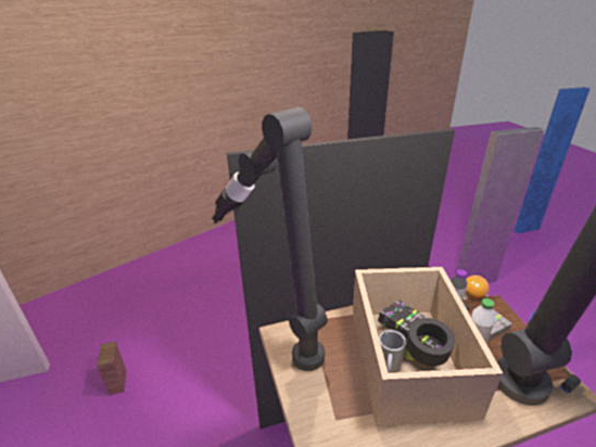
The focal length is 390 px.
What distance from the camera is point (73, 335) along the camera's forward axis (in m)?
2.385

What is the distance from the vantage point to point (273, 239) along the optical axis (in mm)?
1323

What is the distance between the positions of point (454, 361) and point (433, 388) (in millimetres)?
238

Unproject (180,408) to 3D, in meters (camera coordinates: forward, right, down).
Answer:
(1.935, -0.583, 0.925)

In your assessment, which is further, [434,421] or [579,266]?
[434,421]

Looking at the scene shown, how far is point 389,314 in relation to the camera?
1.042 meters

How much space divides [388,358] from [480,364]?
21.4 centimetres

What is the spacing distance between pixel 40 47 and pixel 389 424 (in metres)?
2.556

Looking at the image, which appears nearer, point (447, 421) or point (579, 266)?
point (579, 266)

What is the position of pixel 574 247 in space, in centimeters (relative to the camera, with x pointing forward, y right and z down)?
(72.8, 54.2, 4.7)

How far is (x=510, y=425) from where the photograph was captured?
87.2cm

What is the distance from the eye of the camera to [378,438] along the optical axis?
2.815ft

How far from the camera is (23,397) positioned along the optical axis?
2.022m

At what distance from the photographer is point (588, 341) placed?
87.48 inches

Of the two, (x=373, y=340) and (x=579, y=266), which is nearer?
(x=579, y=266)

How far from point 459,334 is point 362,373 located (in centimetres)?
27.6

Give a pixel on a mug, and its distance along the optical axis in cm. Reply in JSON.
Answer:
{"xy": [392, 355], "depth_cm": 96.1}

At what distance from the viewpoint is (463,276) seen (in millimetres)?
1175
